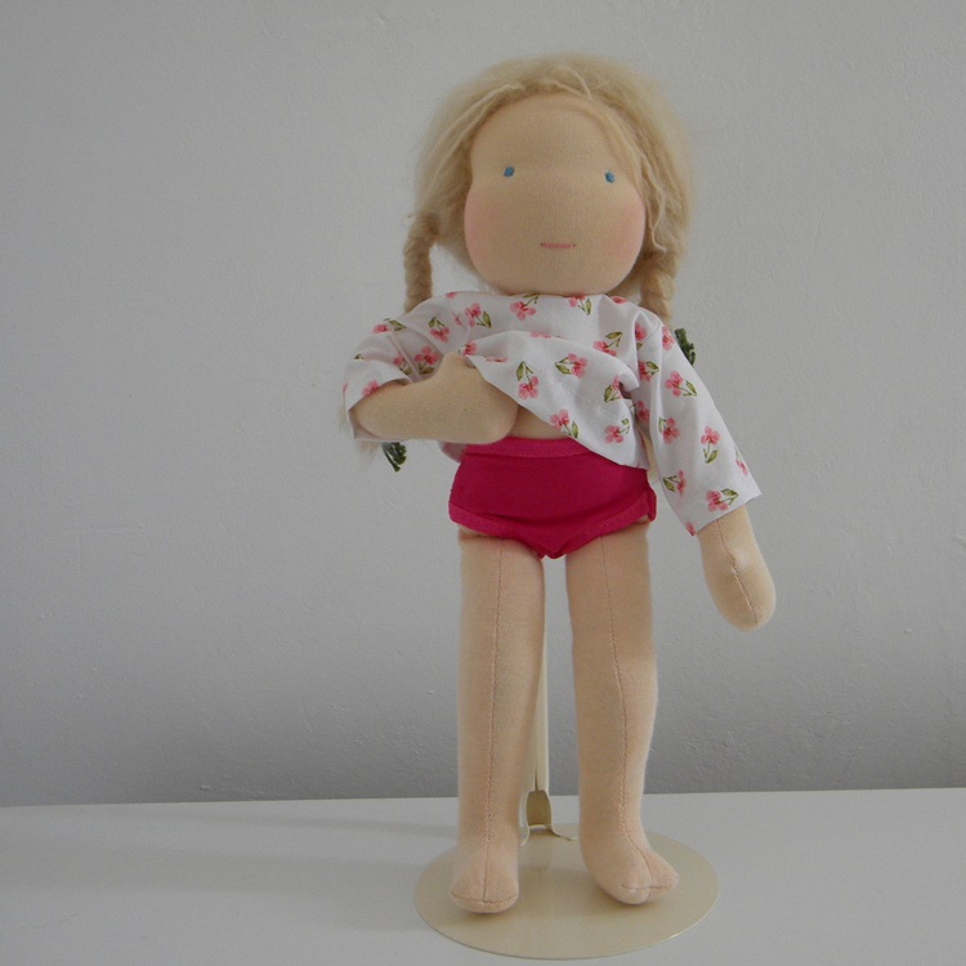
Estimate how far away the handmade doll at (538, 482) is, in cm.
72.7
